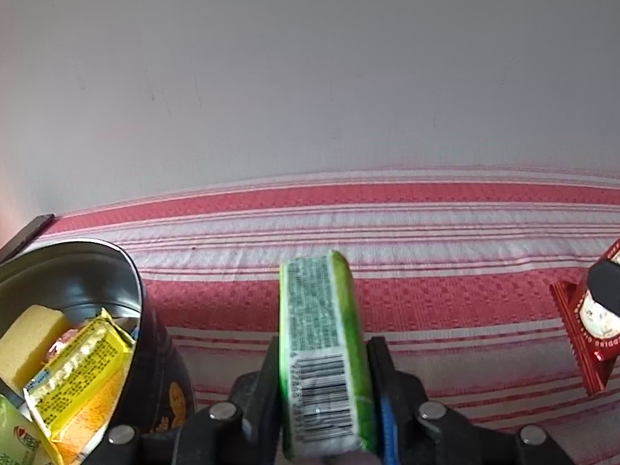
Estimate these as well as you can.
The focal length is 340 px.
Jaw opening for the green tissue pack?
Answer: ~27 mm.
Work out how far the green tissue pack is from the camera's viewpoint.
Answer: ~100 mm.
